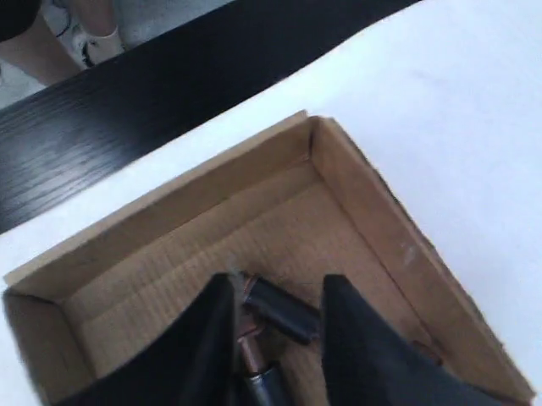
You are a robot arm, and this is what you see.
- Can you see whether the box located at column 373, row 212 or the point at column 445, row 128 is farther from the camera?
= point at column 445, row 128
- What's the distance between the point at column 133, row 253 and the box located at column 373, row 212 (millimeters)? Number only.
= 120
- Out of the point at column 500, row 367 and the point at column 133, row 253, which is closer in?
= point at column 500, row 367
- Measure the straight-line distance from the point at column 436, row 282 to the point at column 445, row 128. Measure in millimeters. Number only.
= 99
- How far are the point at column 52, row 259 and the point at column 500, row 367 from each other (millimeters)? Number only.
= 186
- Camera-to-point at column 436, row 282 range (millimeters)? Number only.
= 181
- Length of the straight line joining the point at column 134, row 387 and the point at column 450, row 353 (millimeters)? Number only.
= 172
